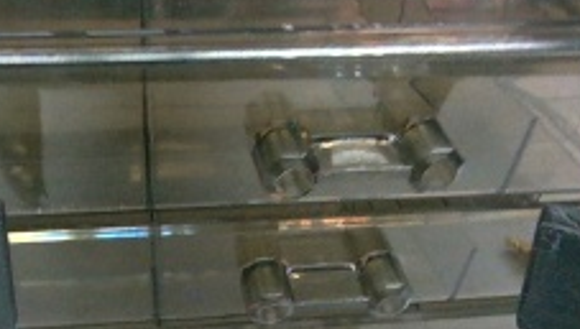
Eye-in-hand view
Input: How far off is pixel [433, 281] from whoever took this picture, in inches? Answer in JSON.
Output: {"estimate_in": 5.2}
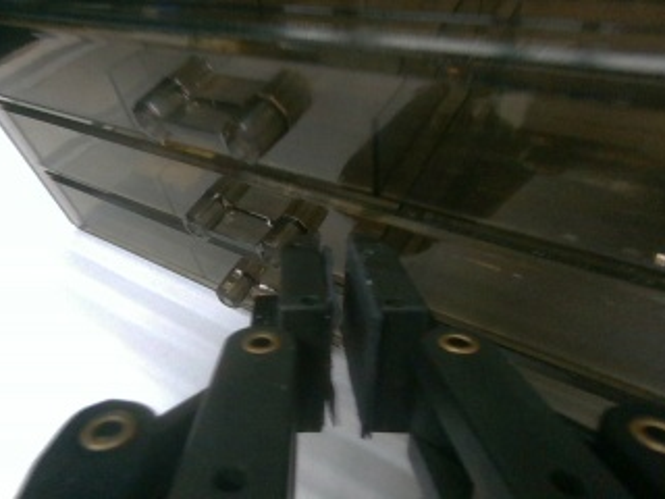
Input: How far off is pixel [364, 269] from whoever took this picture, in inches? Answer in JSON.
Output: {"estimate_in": 3.3}
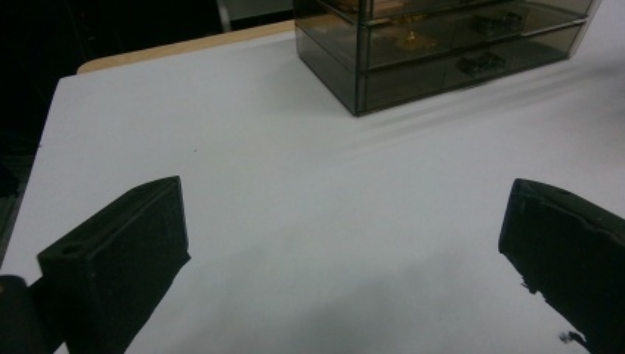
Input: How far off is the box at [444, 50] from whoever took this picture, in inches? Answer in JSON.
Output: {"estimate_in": 9.5}
